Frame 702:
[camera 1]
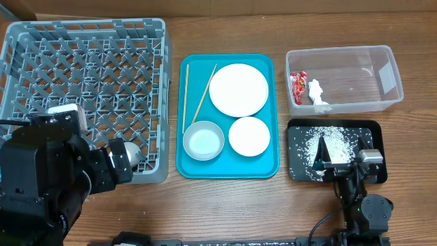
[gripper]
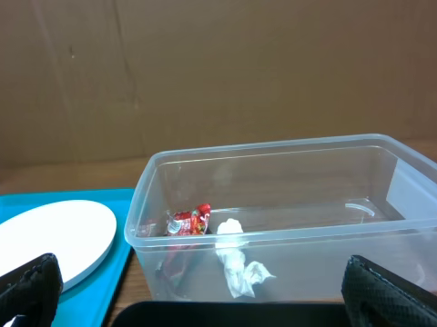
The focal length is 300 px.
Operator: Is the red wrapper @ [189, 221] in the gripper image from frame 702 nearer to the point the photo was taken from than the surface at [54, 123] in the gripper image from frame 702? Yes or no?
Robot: yes
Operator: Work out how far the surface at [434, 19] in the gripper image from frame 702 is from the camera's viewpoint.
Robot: 54.4 centimeters
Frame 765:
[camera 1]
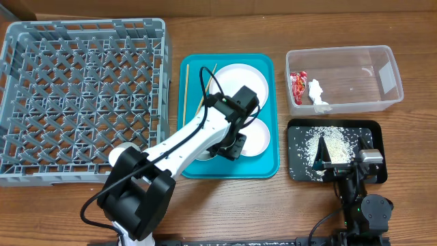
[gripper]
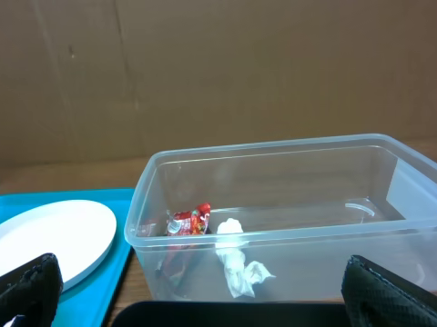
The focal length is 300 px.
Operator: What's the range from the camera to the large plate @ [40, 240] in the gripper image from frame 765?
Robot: 39.3 centimeters
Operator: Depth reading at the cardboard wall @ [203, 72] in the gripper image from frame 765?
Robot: 56.8 centimeters
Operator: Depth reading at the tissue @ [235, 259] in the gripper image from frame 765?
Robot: 26.7 centimeters
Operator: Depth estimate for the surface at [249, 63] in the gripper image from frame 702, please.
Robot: 56.3 centimeters
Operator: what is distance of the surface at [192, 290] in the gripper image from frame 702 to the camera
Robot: 28.9 centimeters
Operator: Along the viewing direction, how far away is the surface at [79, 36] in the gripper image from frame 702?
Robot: 52.8 centimeters
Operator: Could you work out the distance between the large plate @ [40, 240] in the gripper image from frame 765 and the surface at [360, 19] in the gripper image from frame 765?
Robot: 63.6 centimeters
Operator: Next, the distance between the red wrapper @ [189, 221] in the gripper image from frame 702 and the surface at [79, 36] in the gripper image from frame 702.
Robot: 40.4 centimeters
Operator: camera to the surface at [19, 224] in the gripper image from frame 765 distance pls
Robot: 41.0 centimeters
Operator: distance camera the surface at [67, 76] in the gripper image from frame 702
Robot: 55.9 centimeters
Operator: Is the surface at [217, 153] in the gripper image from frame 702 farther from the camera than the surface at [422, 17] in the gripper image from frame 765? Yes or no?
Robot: no
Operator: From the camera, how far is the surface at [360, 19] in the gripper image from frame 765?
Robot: 53.8 centimeters
